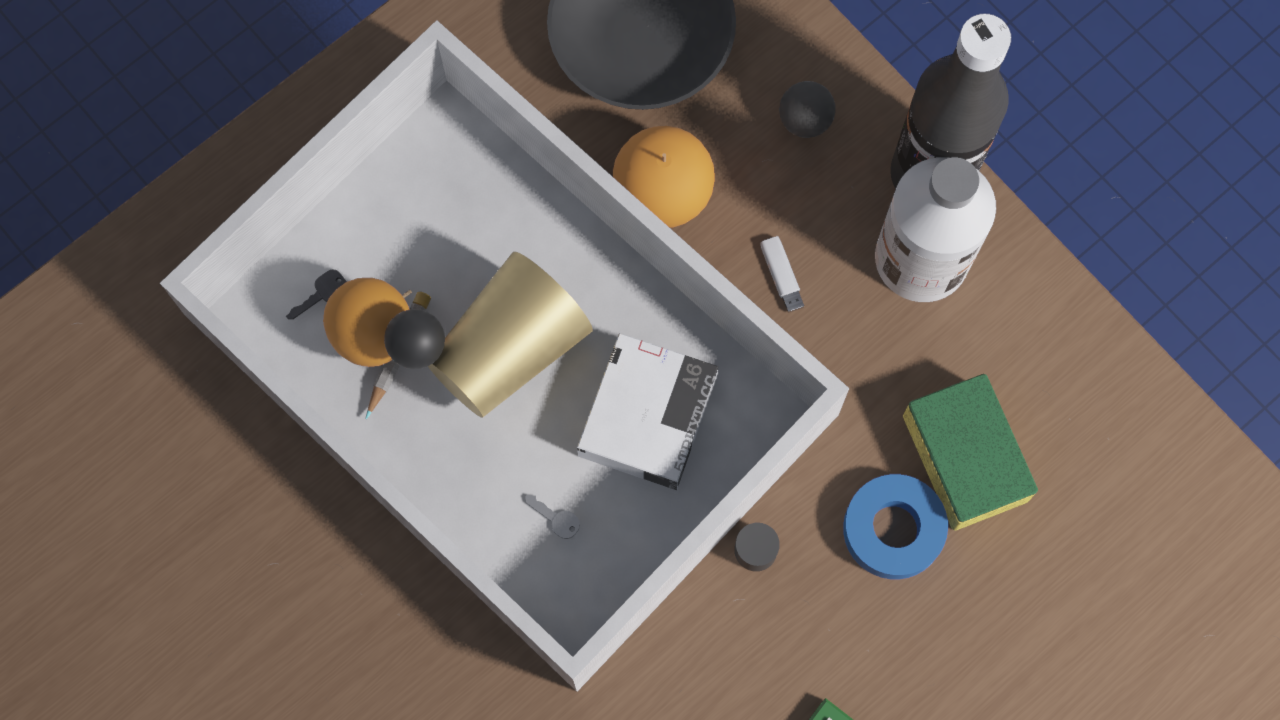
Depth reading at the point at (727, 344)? 1.40 m.
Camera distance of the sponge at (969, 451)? 1.35 m.
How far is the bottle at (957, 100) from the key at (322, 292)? 0.46 m.
